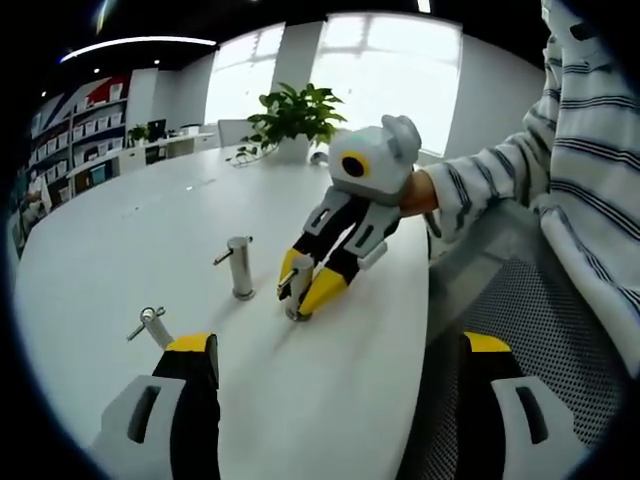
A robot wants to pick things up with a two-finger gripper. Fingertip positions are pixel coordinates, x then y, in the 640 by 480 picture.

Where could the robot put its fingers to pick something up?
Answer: [[204, 293], [265, 252]]

